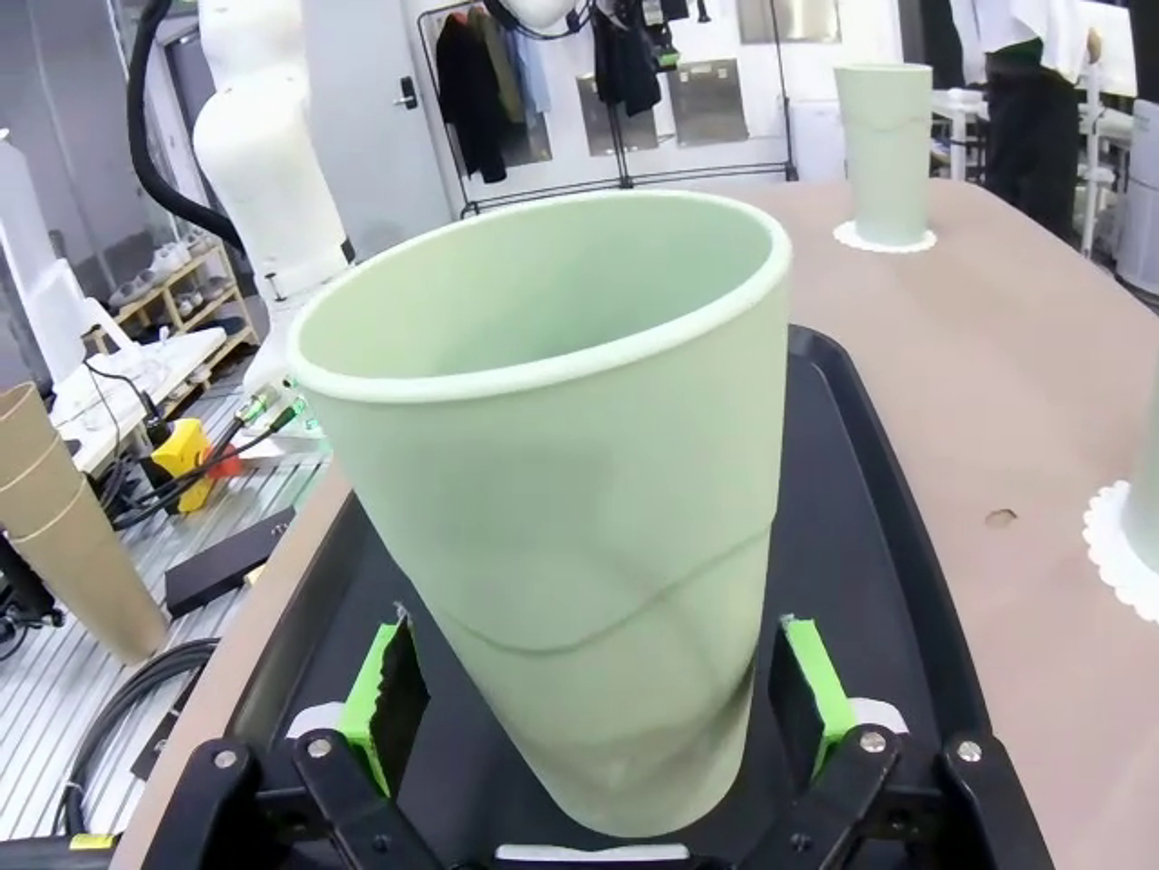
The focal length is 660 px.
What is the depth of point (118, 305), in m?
2.218
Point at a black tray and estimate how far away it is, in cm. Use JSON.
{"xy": [852, 560], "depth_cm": 24.6}
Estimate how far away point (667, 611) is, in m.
0.103
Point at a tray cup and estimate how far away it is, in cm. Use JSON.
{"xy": [545, 381], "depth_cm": 7.3}
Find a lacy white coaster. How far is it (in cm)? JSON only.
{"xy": [1125, 571], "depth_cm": 20.4}
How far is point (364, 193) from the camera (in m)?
3.420
